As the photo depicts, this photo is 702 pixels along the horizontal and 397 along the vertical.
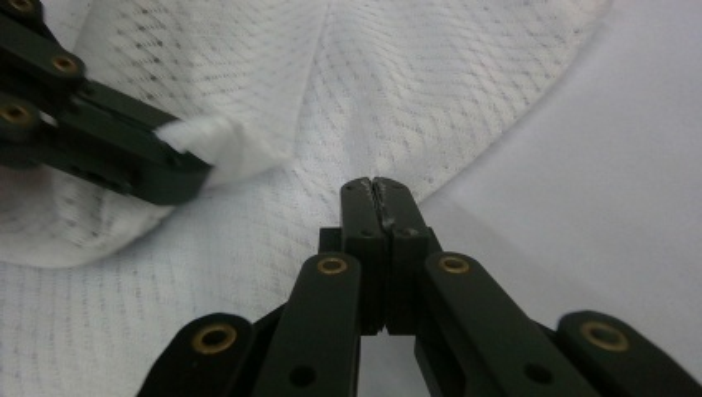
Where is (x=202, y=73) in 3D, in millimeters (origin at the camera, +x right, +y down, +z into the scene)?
(-61, -51, 147)

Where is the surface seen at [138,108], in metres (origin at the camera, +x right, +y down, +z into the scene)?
(-0.061, -0.026, 0.104)

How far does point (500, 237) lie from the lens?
10.5cm

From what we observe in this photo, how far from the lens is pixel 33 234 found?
0.130 meters

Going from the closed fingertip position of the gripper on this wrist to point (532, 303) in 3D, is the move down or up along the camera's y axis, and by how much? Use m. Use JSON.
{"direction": "down", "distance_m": 0.022}

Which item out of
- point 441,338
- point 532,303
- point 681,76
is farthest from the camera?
point 681,76

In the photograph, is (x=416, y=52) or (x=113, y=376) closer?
(x=113, y=376)

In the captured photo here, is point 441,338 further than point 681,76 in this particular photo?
No

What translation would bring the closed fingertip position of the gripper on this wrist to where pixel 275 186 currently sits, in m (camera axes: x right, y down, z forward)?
(-0.033, -0.010, 0.003)

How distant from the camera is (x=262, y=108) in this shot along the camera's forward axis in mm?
138

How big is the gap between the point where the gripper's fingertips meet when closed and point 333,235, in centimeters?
2.9

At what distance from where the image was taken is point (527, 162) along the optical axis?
114mm

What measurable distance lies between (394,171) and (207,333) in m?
0.069

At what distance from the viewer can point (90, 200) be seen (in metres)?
0.128

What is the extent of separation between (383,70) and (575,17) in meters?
0.073

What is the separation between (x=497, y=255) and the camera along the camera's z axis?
4.04 inches

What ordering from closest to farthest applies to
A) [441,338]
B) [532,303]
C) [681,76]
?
[441,338]
[532,303]
[681,76]

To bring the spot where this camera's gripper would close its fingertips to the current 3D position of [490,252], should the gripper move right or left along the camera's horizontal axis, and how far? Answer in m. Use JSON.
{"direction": "right", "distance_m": 0.032}

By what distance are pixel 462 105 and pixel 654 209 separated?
6.4cm

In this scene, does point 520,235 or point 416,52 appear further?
point 416,52

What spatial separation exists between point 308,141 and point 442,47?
0.067m

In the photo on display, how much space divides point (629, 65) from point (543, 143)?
4.5 centimetres

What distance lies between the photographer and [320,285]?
0.064 metres

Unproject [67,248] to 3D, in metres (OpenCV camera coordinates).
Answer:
(-0.101, 0.018, 0.127)

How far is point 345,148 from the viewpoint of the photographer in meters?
0.118

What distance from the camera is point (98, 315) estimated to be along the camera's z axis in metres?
0.118
